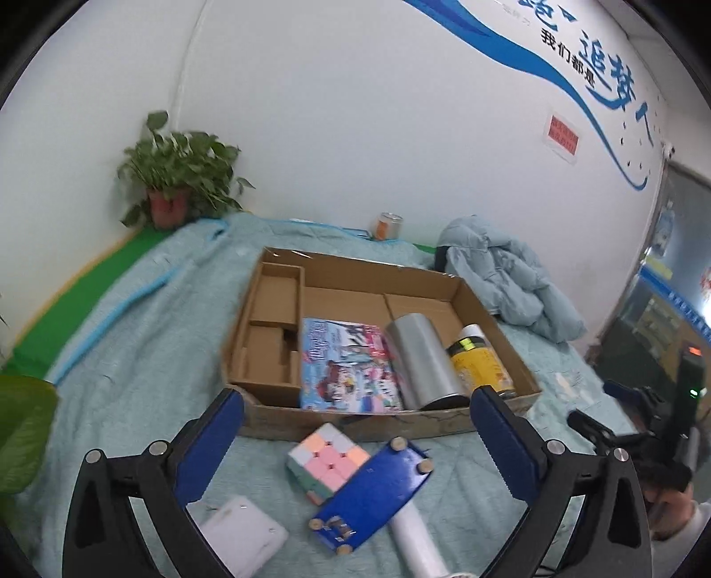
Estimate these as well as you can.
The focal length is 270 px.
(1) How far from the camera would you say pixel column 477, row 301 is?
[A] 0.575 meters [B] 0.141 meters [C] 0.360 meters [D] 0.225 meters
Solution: A
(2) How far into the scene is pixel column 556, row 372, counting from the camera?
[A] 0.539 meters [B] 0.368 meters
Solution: A
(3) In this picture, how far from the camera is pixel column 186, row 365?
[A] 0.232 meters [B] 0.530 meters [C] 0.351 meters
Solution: C
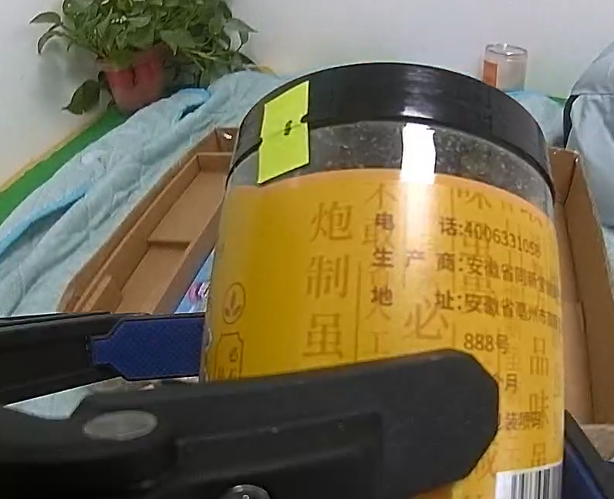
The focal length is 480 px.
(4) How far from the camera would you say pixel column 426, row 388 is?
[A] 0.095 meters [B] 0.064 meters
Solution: B
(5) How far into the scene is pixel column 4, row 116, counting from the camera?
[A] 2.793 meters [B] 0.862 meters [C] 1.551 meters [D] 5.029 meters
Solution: B
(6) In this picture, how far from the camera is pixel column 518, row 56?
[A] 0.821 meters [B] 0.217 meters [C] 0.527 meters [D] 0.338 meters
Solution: A
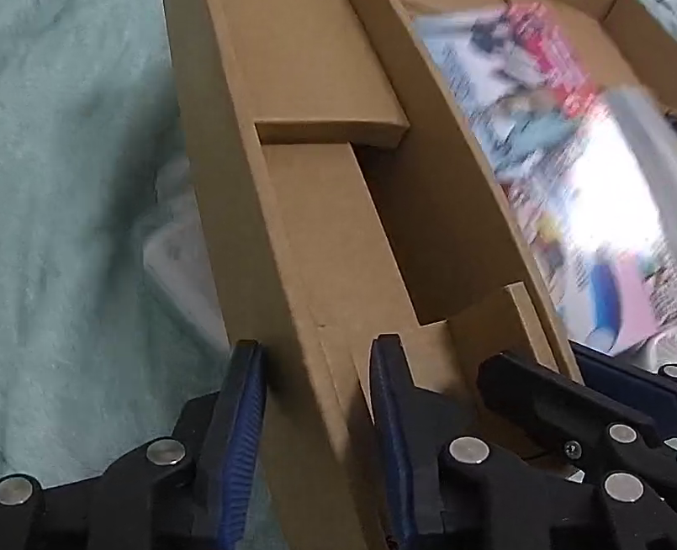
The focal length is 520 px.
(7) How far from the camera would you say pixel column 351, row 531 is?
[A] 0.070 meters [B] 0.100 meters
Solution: B
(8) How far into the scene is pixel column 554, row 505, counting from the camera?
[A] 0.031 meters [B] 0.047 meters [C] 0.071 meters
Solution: C
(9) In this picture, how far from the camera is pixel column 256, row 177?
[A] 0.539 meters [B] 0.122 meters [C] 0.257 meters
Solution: B
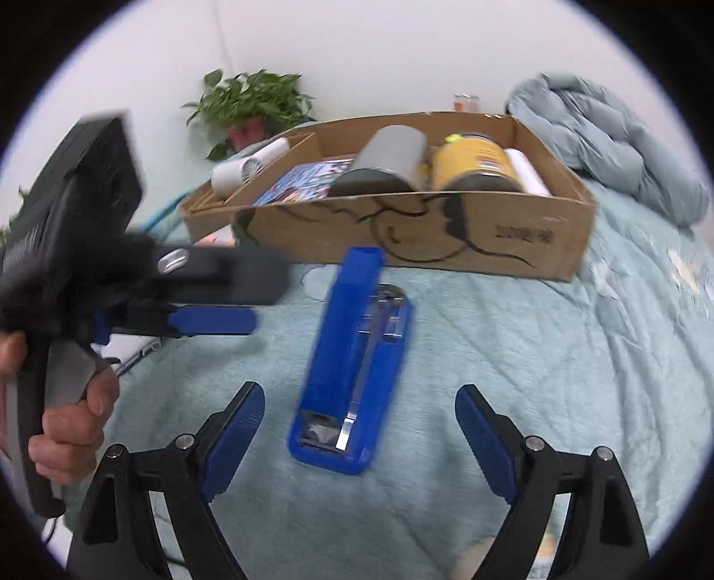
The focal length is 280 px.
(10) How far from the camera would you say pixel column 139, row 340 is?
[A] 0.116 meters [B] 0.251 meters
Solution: B
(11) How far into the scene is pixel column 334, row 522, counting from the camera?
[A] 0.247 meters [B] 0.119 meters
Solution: B
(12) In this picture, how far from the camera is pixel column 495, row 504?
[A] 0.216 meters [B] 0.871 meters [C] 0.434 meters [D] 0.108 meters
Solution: D
